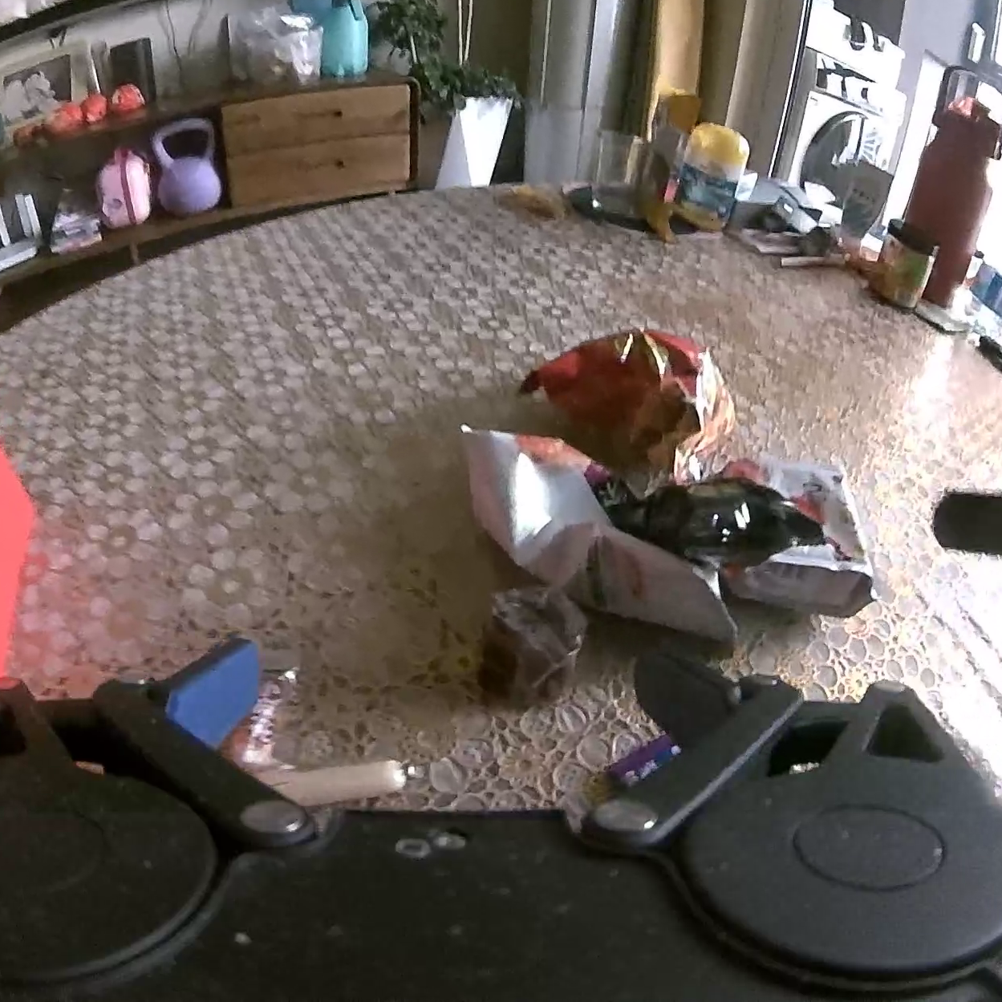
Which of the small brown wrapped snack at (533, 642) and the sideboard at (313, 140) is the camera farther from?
sideboard
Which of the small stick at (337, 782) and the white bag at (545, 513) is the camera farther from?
white bag
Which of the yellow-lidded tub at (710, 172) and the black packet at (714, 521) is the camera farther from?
yellow-lidded tub
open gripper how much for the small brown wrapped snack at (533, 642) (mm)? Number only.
31
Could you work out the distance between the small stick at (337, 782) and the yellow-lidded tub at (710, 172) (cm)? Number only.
58.4
